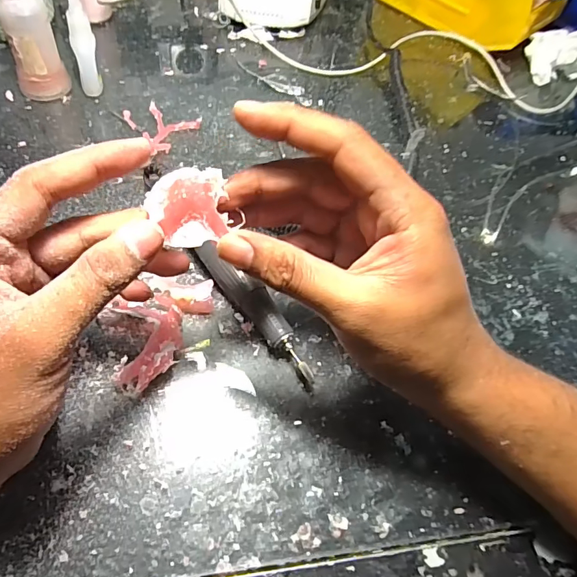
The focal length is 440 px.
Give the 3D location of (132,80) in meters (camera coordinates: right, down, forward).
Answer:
(-0.148, -0.194, 0.402)

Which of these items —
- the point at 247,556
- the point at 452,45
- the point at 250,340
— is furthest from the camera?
the point at 452,45

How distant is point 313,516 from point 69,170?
0.20 meters

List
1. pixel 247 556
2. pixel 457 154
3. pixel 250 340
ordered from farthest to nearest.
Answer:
pixel 457 154
pixel 250 340
pixel 247 556

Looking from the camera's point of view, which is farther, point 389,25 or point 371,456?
point 389,25

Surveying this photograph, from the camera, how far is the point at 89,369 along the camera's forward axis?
0.808 feet

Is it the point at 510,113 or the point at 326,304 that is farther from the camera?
the point at 510,113

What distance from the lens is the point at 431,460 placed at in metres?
0.26

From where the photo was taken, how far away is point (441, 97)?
1.501 feet

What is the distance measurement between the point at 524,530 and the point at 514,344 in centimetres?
11.3

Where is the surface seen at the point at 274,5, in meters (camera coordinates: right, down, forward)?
(-0.017, -0.281, 0.451)

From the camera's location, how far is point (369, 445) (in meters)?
0.25

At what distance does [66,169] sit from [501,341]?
28.1cm

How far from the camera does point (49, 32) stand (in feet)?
1.12

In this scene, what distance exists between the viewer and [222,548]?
0.21 meters

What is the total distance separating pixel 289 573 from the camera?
0.21 m

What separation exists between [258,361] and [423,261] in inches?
4.89

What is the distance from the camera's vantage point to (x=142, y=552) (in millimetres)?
203

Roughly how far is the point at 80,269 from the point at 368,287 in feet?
0.38

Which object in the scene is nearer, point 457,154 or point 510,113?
point 457,154

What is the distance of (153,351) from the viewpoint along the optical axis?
246 mm

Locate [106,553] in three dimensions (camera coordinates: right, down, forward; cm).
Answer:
(-8.9, 12.9, 19.9)

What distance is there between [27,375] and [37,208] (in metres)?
0.07
